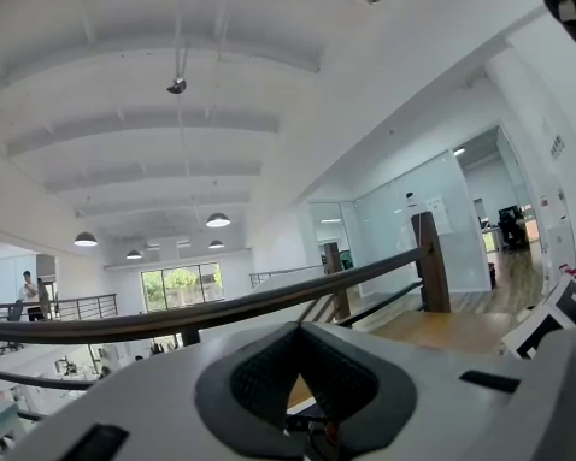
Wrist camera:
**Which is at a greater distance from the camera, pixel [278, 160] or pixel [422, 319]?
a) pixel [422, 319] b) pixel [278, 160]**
b)

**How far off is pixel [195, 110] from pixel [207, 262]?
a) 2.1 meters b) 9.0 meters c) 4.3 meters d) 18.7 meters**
c)

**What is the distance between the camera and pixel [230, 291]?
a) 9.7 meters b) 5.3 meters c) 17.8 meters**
b)

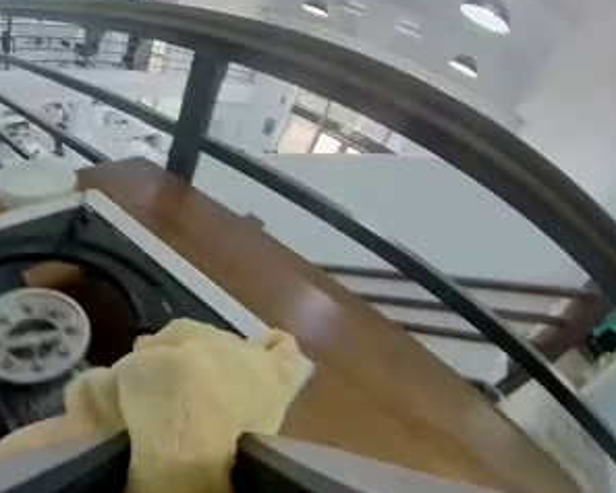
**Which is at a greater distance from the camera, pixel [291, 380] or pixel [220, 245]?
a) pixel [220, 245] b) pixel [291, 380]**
a)

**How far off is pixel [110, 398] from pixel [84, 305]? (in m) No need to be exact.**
0.1 meters.

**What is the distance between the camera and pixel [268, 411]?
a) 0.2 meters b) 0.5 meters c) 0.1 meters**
c)

